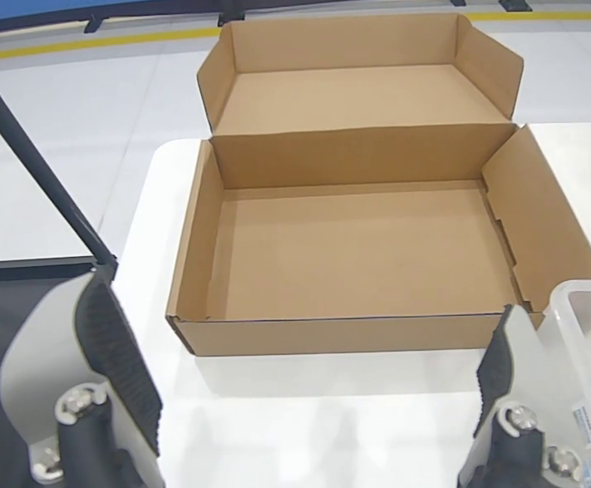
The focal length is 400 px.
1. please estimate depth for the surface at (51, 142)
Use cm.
Approximately 123.6 cm.
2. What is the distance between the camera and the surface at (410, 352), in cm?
Approximately 31.6 cm.
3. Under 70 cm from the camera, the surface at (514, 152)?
Yes.
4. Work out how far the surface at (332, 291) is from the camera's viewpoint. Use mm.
Approximately 357 mm.
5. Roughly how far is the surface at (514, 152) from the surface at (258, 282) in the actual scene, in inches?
Approximately 10.7 in.
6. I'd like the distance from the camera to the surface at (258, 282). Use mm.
Approximately 364 mm.
